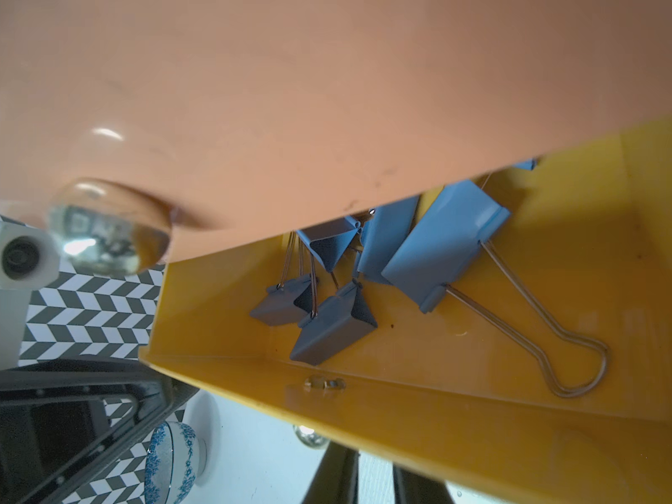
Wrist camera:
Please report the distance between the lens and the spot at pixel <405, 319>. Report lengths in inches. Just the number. 6.1
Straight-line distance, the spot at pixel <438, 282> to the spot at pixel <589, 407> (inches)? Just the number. 2.6
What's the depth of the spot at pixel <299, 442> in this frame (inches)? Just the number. 11.3
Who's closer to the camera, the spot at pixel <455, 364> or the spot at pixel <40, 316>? spot at pixel <455, 364>
